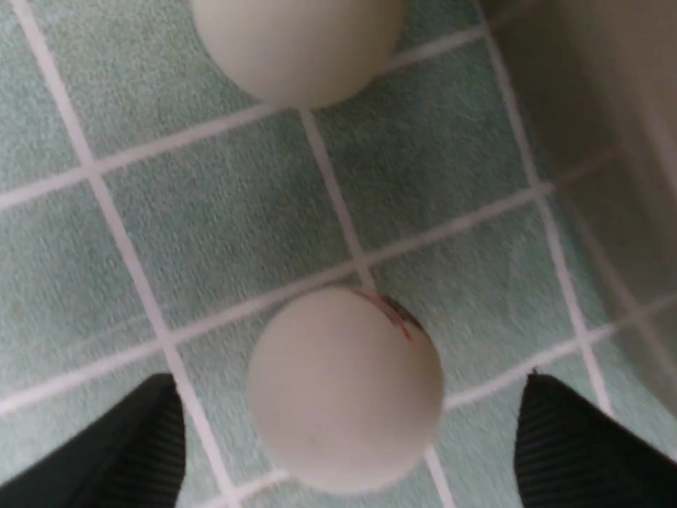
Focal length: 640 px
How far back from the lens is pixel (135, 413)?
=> 9.7 centimetres
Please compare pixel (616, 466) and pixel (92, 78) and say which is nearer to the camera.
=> pixel (616, 466)
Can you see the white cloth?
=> no
